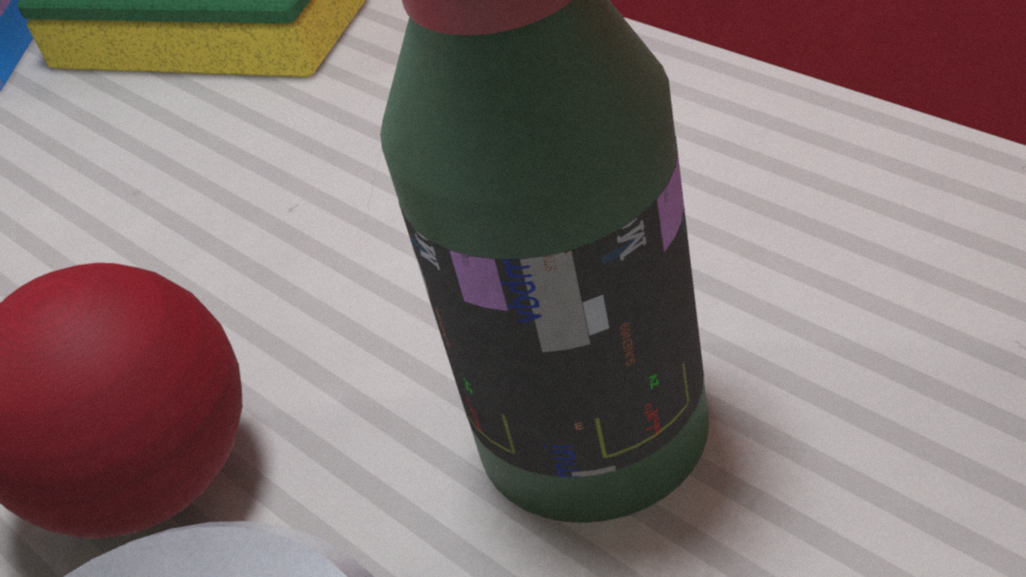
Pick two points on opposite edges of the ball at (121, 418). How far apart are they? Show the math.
Real size ≈ 5.4 cm
Edges: (121, 264), (121, 534)
Size in pixels = 534 - 264 = 270 px
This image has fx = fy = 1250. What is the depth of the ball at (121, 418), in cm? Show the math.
Distance = focal length * real size / size in pixels = 1250 * 5.4 / 270 = 25.0 cm
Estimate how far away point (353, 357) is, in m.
0.297
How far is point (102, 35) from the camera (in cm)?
40.5
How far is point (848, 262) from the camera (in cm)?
29.0
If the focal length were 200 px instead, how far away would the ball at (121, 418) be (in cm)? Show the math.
Distance = focal length * real size / size in pixels = 200 * 5.4 / 270 = 4.0 cm
